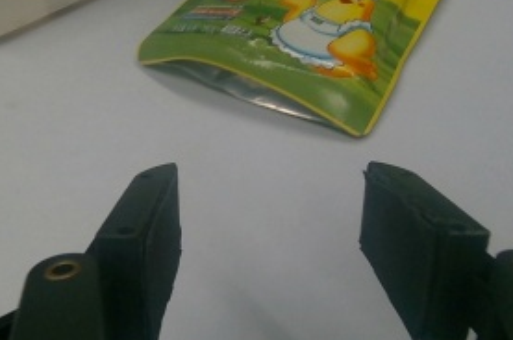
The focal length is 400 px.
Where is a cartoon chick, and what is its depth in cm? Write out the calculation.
Position in the image: (323, 34)
Edge pixels: (271, 34), (371, 34)
Apparent size = 371 - 271 = 100 px
Actual size: about 5.4 cm
Distance from the camera = focal length * actual size / apparent size = 400 * 5.4 / 100 = 21.6 cm
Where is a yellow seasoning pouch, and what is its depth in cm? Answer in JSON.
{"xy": [293, 32], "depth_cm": 21.4}
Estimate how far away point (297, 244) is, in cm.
16.2
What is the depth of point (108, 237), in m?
0.07
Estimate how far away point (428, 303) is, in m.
0.07
